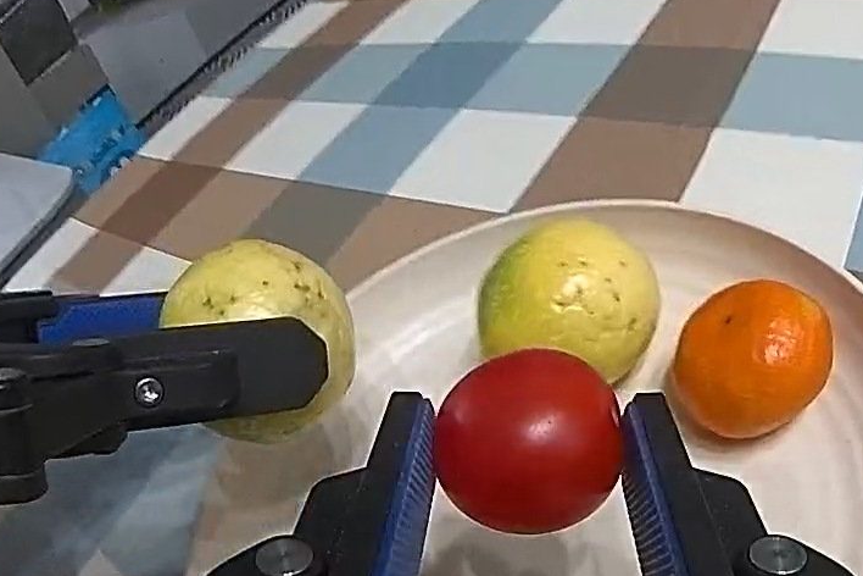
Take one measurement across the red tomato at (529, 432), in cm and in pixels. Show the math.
Physical size ≈ 3.2 cm
Edges: (529, 349), (529, 533)
Apparent size = 533 - 349 = 184 px
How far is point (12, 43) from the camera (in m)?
1.475
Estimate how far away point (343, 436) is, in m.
0.224
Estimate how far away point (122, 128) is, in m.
1.314
